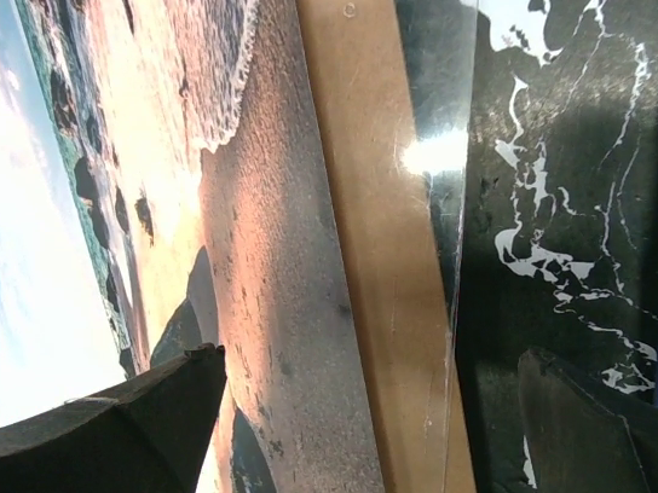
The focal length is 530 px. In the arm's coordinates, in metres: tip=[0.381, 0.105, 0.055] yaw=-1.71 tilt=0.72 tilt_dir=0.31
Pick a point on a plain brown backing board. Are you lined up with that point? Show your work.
Plain brown backing board: at (348, 29)
Where the gripper would land if it went straight down: (394, 333)
Error right in the picture ≈ -0.014 m
Error up in the picture ≈ 0.092 m
Picture right, in the arm's axes = (cos(yaw), sin(yaw)) = (cos(-1.71), sin(-1.71)) = (-0.139, -0.990)
Picture up, in the arm's axes = (-sin(yaw), cos(yaw)) = (0.990, -0.139)
Move = error right × picture right + error up × picture up = -0.014 × (-0.139, -0.990) + 0.092 × (0.990, -0.139) = (0.093, 0.001) m
Goal = tip + move = (0.381, 0.105) + (0.093, 0.001) = (0.474, 0.106) m
Length of the move = √(0.093² + 0.001²) = 0.093 m
Lined up (within 0.02 m)? 0.093 ≥ 0.02, so no
